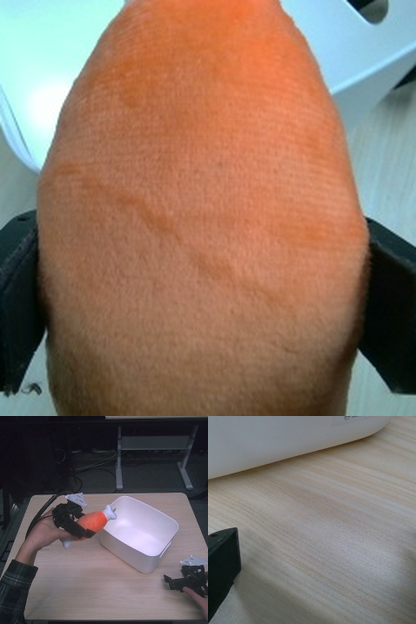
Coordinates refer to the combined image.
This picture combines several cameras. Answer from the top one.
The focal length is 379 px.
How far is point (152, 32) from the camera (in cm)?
7.2
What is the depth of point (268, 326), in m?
0.064
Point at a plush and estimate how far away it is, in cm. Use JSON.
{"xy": [204, 225], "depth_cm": 6.4}
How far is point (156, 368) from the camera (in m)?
0.064
